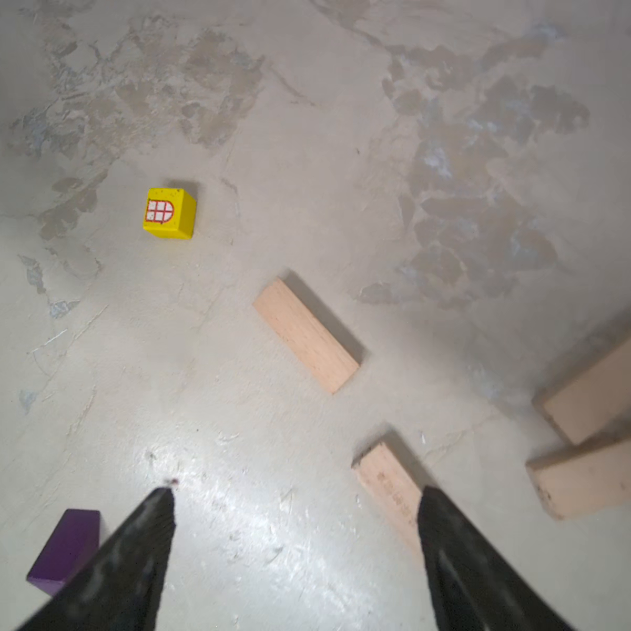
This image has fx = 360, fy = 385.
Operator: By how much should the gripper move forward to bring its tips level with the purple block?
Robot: ~8.7 cm.
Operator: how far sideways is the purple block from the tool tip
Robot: Left by 15.2 cm.
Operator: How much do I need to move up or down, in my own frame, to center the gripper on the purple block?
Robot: Down by 15.0 cm.
